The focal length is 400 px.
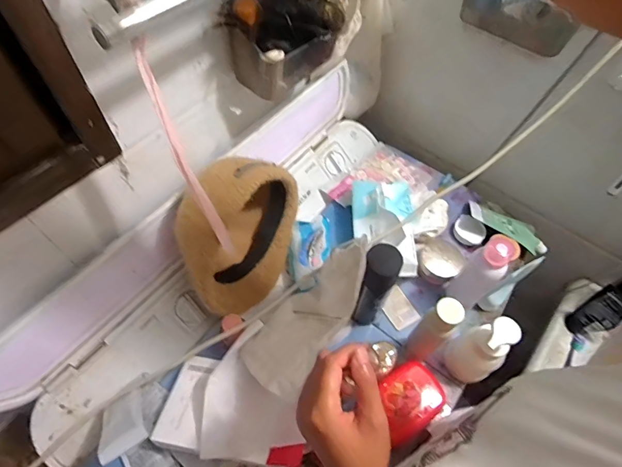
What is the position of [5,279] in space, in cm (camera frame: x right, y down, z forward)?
(-38.4, 5.8, 50.2)

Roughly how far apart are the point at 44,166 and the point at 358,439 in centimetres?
44.9

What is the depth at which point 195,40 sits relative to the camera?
523 millimetres

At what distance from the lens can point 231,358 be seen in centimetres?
56.5

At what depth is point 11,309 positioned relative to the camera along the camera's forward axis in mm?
528

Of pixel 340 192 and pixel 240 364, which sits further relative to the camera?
pixel 340 192

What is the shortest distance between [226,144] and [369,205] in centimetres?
27.1

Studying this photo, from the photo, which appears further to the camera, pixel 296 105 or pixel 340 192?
pixel 340 192

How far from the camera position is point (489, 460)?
271 mm

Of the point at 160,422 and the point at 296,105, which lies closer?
the point at 160,422

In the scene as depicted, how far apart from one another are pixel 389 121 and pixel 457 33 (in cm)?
26.1

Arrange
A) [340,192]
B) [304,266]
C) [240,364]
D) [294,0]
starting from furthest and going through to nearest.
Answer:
[340,192] → [304,266] → [240,364] → [294,0]

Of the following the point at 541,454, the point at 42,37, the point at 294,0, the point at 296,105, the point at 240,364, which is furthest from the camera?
the point at 296,105

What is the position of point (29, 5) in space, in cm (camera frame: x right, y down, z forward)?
(-25.2, -20.4, 35.8)

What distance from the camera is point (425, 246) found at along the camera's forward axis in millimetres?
750

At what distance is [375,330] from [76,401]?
47.1 cm

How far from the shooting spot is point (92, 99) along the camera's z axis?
0.457 m

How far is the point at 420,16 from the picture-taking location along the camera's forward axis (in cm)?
74.0

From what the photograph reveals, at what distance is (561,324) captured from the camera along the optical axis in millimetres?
829

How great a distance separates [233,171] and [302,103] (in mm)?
268

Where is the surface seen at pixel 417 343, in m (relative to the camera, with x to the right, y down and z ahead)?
(0.167, 0.173, 0.627)

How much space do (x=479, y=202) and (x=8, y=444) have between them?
94.6 centimetres

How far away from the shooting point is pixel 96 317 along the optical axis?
60.2 centimetres
